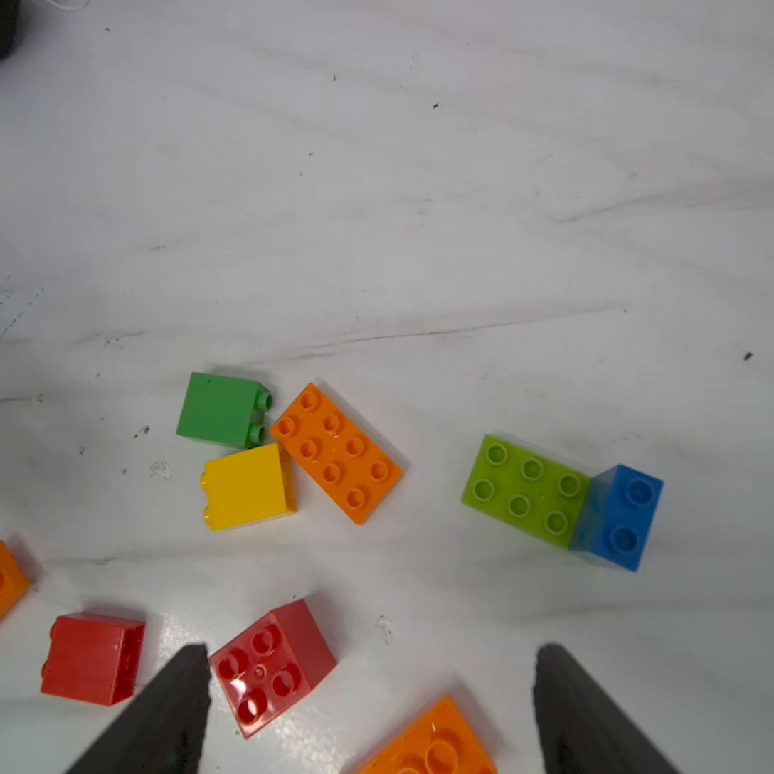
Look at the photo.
Query: If the arm picks up objects in order from the left of the image to the right, which does it grab first, the red brick at (271, 661) or the lime brick at (525, 488)?
1) the lime brick
2) the red brick
Result: 2) the red brick
Query: Which border of the image, right or left, is nearer to the lime brick at (525, 488)?
1) left
2) right
Result: 2) right
Query: When handing tools across in bottom-to-top image order, which of the lime brick at (525, 488) or the red brick at (271, 661) passes over first?
1) the red brick
2) the lime brick
Result: 1) the red brick
